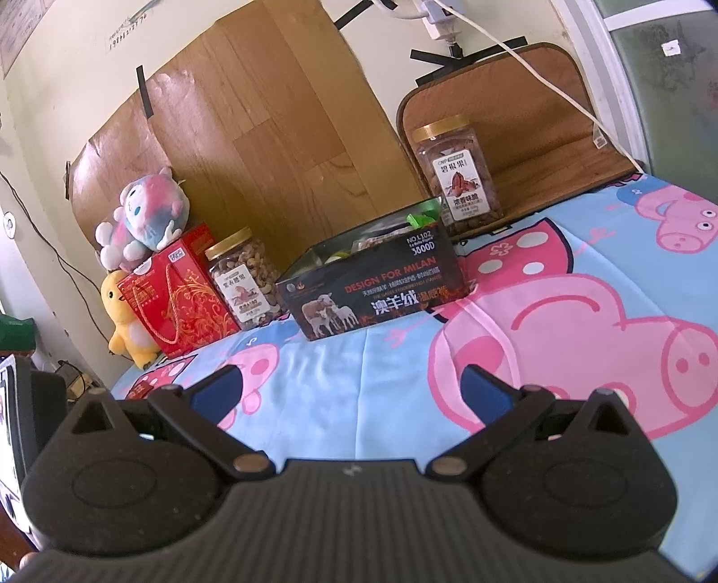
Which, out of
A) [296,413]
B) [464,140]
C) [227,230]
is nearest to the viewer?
[296,413]

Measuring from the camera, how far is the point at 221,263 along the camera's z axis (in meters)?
0.505

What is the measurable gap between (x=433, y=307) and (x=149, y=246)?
0.494 metres

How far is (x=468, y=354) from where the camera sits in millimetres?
247

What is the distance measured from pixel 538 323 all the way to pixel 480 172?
0.265 m

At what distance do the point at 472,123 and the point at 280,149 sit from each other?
1.083ft

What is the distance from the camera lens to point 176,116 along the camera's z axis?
520 millimetres

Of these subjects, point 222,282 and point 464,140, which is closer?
point 464,140

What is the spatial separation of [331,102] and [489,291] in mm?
404

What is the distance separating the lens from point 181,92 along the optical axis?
496 mm

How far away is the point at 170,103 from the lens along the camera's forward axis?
0.508 meters

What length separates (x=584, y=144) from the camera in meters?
0.452

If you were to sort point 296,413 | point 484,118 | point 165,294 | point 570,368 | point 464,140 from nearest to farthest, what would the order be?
1. point 570,368
2. point 296,413
3. point 464,140
4. point 484,118
5. point 165,294

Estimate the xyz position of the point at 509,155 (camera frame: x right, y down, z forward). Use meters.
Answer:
(0.269, -0.223, 0.491)

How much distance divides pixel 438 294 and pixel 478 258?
0.299 ft

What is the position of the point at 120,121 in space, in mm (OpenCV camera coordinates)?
(-492, -356, 525)

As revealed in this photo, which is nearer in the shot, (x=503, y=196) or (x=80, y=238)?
(x=503, y=196)

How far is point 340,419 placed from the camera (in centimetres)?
25.2

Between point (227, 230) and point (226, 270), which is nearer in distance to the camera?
point (226, 270)

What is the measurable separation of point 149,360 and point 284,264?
0.373 m

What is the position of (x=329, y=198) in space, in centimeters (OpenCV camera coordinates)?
(-3.7, -15.7, 57.8)

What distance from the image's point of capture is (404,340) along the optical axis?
30.4 centimetres

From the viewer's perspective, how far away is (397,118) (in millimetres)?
495
